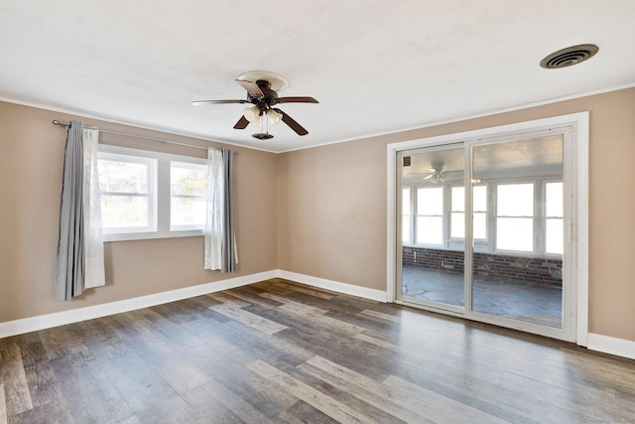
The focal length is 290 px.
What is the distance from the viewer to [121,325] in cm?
342

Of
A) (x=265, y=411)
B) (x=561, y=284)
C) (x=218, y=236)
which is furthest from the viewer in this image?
(x=218, y=236)

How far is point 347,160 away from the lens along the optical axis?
15.7ft

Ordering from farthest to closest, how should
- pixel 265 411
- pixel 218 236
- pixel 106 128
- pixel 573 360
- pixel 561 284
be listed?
1. pixel 218 236
2. pixel 106 128
3. pixel 561 284
4. pixel 573 360
5. pixel 265 411

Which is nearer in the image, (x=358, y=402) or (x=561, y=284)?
(x=358, y=402)

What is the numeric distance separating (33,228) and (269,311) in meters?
2.85

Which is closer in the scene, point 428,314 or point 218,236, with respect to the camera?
point 428,314

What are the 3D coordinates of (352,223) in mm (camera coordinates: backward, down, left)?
(-4746, 194, -574)

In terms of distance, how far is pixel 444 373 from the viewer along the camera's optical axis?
2.41m

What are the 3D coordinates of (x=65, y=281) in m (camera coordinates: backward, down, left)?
(-3.32, 0.79, 2.87)

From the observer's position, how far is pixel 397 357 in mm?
2664

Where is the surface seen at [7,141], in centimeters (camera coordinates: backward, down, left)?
(-311, -75, 331)

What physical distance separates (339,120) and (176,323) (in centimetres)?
322

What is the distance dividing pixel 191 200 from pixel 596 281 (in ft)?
16.8

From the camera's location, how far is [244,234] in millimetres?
5281

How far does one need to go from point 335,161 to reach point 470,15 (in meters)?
3.30

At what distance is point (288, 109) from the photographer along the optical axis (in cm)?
332

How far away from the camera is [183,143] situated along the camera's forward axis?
443 cm

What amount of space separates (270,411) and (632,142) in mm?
3849

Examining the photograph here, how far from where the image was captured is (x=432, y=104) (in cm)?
318

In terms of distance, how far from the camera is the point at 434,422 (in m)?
1.85

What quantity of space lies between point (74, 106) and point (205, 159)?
1.72m

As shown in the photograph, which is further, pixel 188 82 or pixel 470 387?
pixel 188 82
